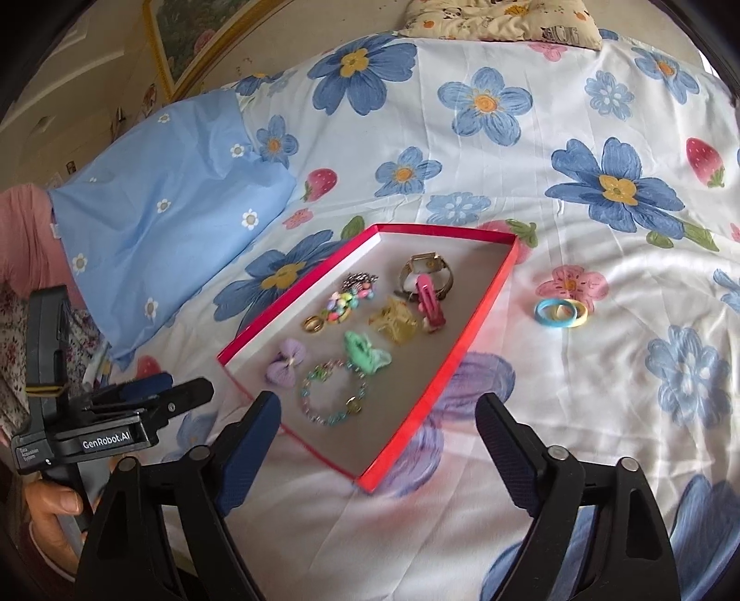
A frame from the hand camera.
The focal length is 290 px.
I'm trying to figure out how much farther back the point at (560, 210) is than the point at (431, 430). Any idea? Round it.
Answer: 16 cm
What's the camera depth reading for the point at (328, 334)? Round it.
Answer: 28 cm
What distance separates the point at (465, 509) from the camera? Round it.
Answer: 13 cm
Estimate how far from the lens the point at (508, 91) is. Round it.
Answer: 37 cm
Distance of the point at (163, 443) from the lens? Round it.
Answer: 26 cm
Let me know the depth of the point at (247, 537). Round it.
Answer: 14 cm
